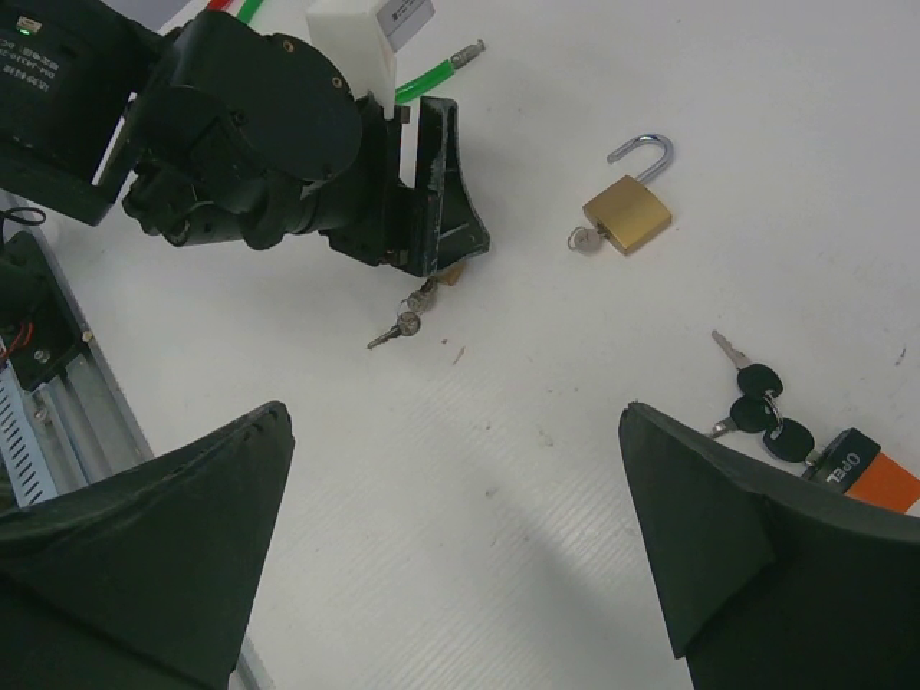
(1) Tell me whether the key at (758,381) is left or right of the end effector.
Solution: right
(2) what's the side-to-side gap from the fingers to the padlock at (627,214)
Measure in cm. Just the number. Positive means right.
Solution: 11
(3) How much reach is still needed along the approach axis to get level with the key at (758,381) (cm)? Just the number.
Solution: 11
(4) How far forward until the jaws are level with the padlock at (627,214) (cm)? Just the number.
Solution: 23
